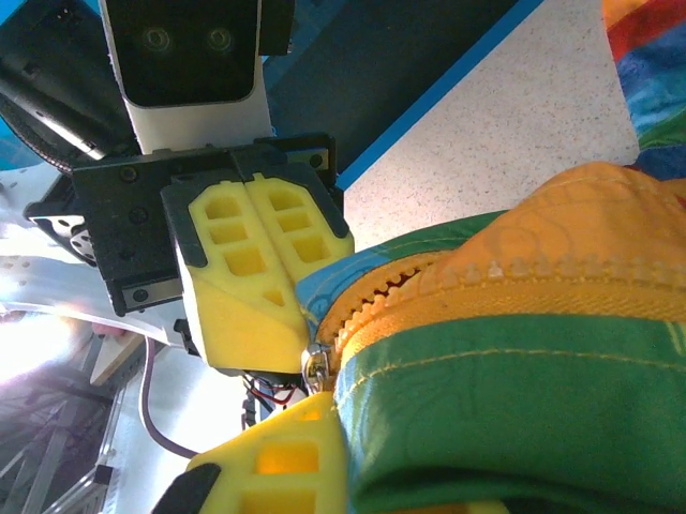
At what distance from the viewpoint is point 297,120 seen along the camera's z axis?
0.64 m

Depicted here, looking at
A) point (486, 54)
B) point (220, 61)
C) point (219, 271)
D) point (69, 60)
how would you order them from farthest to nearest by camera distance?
point (486, 54)
point (69, 60)
point (220, 61)
point (219, 271)

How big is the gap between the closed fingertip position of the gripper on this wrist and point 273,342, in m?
0.03

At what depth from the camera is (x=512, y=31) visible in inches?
21.54

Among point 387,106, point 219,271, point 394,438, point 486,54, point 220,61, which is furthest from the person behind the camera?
point 387,106

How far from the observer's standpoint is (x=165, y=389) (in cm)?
74.2

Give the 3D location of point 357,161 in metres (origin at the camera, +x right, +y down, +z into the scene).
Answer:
(0.021, -0.163, 0.683)

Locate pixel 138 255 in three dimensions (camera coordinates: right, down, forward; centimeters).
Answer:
(-7.7, -0.2, 15.7)

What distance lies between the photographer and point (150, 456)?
65.4 cm

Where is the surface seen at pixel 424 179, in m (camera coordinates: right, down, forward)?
(0.099, -0.101, 0.517)

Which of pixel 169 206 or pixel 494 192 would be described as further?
pixel 494 192

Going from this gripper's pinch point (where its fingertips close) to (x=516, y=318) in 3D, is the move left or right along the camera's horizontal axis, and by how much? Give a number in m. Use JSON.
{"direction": "right", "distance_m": 0.023}

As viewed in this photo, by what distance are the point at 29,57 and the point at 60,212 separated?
0.12 meters

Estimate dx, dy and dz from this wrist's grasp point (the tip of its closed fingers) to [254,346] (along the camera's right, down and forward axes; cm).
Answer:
(-2.6, -1.2, 2.0)

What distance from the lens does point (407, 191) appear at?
53.0cm

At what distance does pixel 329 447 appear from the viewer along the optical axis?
0.222 ft

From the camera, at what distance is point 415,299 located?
6.7cm

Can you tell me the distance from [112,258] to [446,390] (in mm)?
140

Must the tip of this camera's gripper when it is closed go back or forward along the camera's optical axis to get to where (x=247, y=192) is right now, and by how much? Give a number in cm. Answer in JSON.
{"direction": "forward", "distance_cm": 4.6}

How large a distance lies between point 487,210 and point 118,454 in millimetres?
748

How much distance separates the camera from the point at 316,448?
6.9 cm

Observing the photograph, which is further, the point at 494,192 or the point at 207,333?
the point at 494,192

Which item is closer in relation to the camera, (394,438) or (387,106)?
(394,438)

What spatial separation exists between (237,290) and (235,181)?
1.98 inches

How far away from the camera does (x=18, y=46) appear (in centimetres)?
17.0

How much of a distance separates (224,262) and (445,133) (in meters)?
0.48

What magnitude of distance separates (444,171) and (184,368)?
0.55 m
